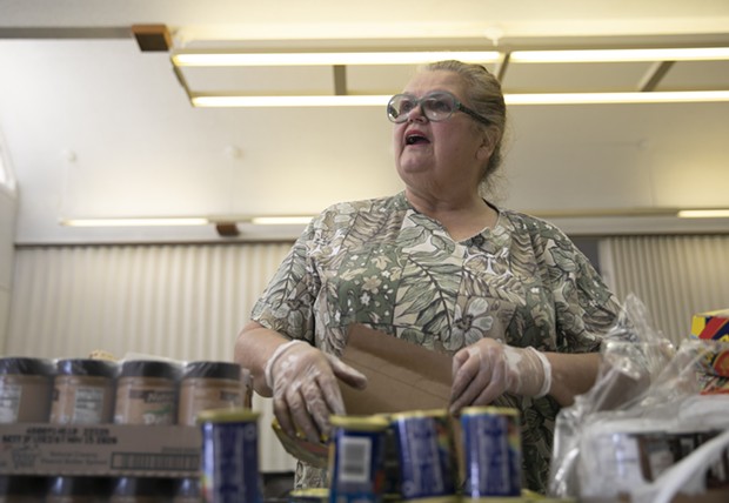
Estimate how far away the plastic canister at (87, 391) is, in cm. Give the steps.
Opposite edges: (53, 391), (115, 391)
Real size ≈ 9.1 cm
Size in pixels = 115 - 53 = 62 px
Focal length ≈ 720 px
Depth = focal length * real size / size in pixels = 720 * 9.1 / 62 = 105.7 cm
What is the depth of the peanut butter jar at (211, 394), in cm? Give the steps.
Opposite edges: (179, 393), (244, 393)
Real size ≈ 9.6 cm
Size in pixels = 244 - 179 = 65 px
Depth = focal length * real size / size in pixels = 720 * 9.6 / 65 = 106.3 cm
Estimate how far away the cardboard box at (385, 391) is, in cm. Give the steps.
Opposite edges: (279, 440), (450, 355)
Real size ≈ 35.9 cm
Size in pixels = sqrt((450 - 279)^2 + (440 - 355)^2) = 191 px
Depth = focal length * real size / size in pixels = 720 * 35.9 / 191 = 135.3 cm
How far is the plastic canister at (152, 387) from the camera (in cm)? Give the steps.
Opposite edges: (116, 392), (178, 392)
Real size ≈ 9.1 cm
Size in pixels = 178 - 116 = 62 px
Depth = focal length * real size / size in pixels = 720 * 9.1 / 62 = 105.7 cm
